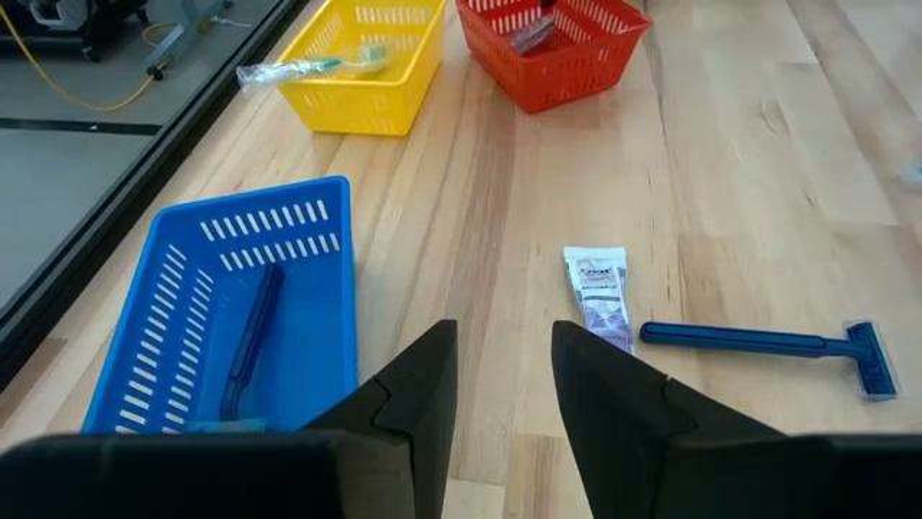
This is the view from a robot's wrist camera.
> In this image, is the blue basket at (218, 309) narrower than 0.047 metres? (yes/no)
no
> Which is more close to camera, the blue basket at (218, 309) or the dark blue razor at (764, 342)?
the dark blue razor
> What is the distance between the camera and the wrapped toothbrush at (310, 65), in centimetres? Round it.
around 36 centimetres
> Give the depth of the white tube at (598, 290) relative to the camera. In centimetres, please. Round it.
around 26 centimetres
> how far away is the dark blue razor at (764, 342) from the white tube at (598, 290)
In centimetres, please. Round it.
around 9 centimetres
